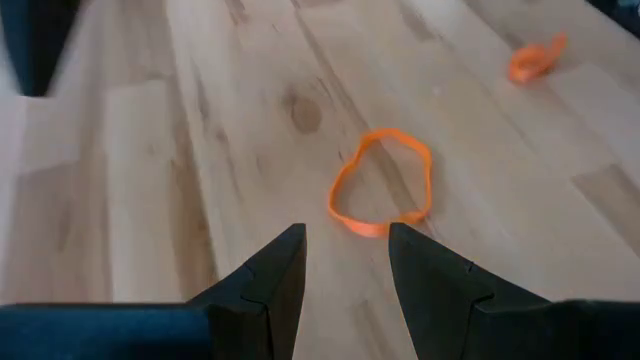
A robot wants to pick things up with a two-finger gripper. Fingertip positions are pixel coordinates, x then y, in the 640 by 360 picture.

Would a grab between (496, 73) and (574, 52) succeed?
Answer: Yes

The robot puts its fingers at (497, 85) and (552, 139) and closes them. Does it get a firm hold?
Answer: No

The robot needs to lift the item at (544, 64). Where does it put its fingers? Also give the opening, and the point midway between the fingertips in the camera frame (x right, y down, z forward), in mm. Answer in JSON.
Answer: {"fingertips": [[511, 46], [561, 84]], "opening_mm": 42, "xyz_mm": [139, -77, 208]}

